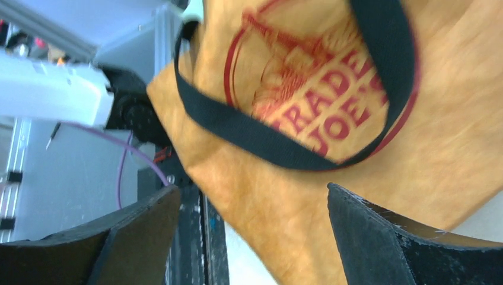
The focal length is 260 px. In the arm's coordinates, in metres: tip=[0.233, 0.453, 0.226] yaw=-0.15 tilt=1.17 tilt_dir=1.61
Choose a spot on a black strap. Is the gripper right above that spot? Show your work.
Black strap: pixel (381, 19)
Where the gripper would land: (296, 205)
Gap right in the image ≈ 0.085 m
Gap up in the image ≈ 0.124 m
Image right, in the arm's axes = (cos(yaw), sin(yaw)) = (cos(-0.15), sin(-0.15)) = (0.989, -0.149)
Image up, in the arm's axes = (-sin(yaw), cos(yaw)) = (0.149, 0.989)
Move = gap right · image right + gap up · image up = 0.085 · (0.989, -0.149) + 0.124 · (0.149, 0.989) = (0.103, 0.110) m
New position = tip + move = (0.233, 0.453) + (0.103, 0.110) = (0.336, 0.563) m
Length of the move = √(0.103² + 0.110²) = 0.151 m
Lined up (within 0.02 m)? 0.151 ≥ 0.02, so no
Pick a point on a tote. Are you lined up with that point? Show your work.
Tote: pixel (320, 92)
Where the gripper would land: (296, 205)
Gap right in the image ≈ 0.033 m
Gap up in the image ≈ 0.091 m
Image right, in the arm's axes = (cos(yaw), sin(yaw)) = (cos(-0.15), sin(-0.15)) = (0.989, -0.149)
Image up, in the arm's axes = (-sin(yaw), cos(yaw)) = (0.149, 0.989)
Move = gap right · image right + gap up · image up = 0.033 · (0.989, -0.149) + 0.091 · (0.149, 0.989) = (0.046, 0.085) m
New position = tip + move = (0.233, 0.453) + (0.046, 0.085) = (0.279, 0.538) m
Length of the move = √(0.046² + 0.085²) = 0.097 m
Lined up (within 0.02 m)? 0.097 ≥ 0.02, so no
